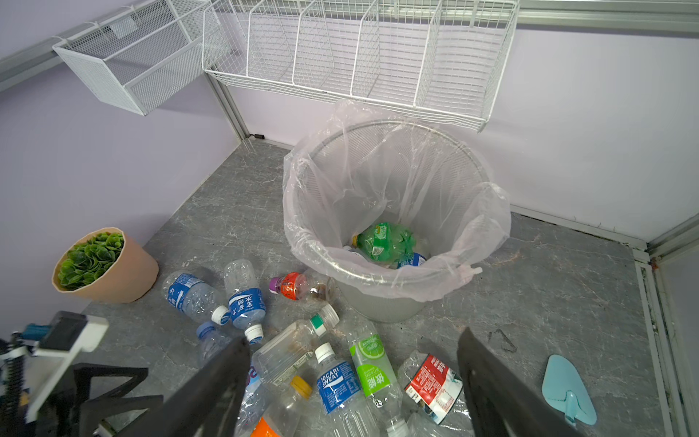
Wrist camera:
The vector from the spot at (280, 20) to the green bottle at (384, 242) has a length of 51.2 centimeters.
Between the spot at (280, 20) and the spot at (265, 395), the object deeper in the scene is the spot at (280, 20).
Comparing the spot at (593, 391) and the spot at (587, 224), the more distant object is the spot at (587, 224).
